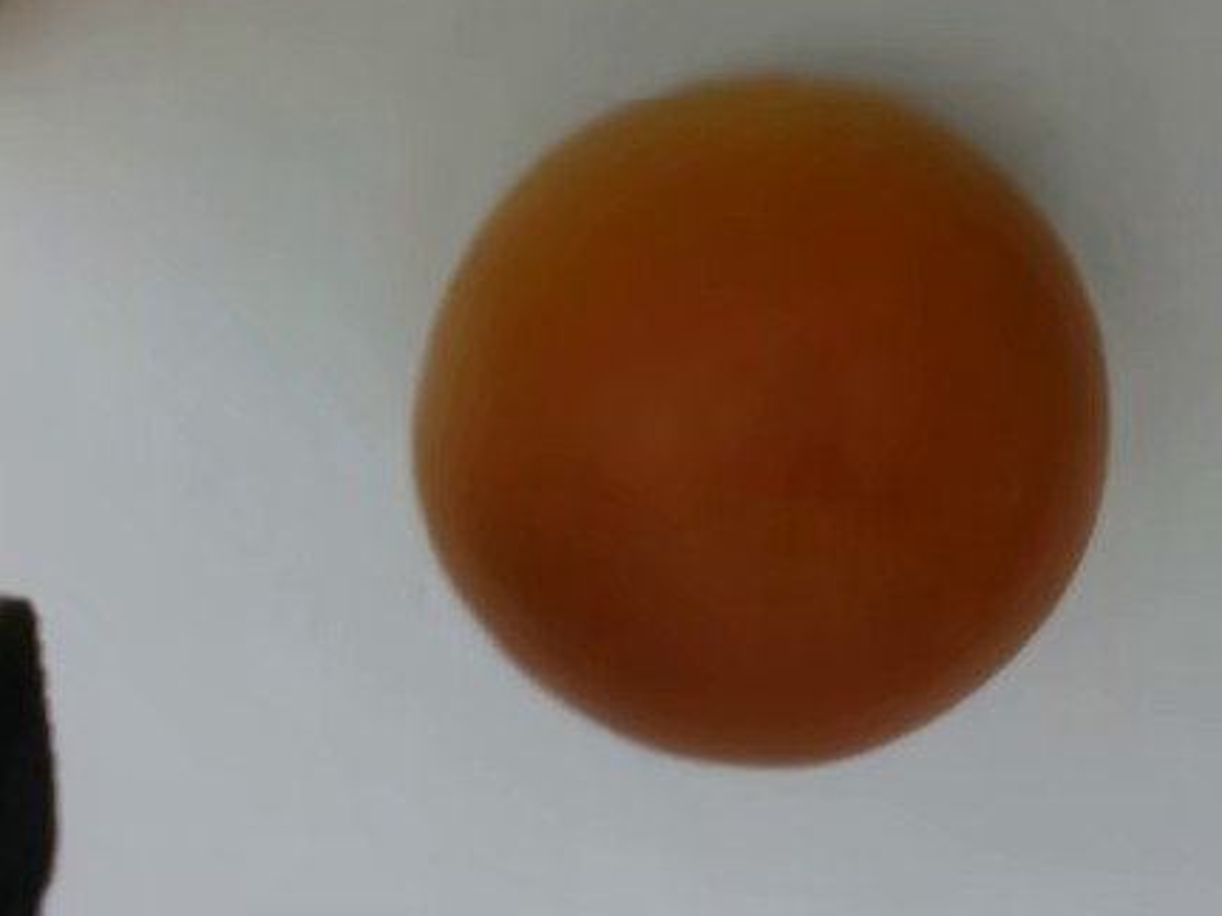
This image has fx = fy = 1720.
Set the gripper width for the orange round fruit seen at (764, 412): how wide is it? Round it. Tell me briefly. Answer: The orange round fruit seen at (764, 412): about 0.07 m.
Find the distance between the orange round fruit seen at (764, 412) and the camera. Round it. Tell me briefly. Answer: 0.15 m, roughly.
